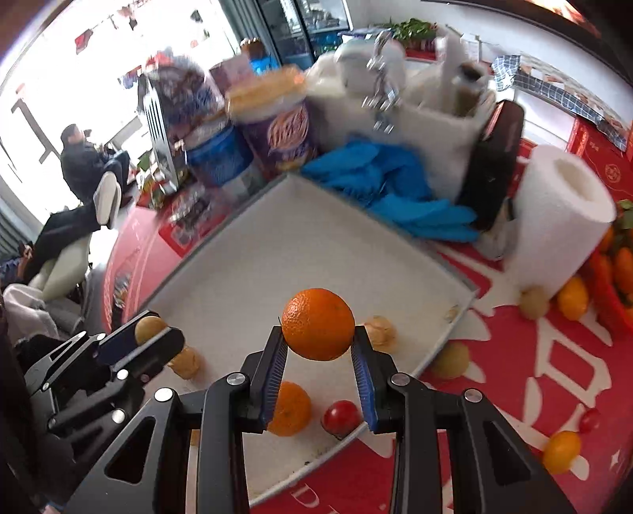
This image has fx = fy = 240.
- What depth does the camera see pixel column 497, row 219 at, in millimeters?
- 166 mm
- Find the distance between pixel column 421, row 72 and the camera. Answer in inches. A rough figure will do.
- 5 in
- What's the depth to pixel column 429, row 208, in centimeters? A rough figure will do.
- 16 cm
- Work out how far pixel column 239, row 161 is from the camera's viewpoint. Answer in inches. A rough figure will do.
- 8 in
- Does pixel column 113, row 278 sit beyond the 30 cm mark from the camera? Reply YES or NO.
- YES
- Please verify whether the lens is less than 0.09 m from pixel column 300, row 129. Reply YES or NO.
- NO
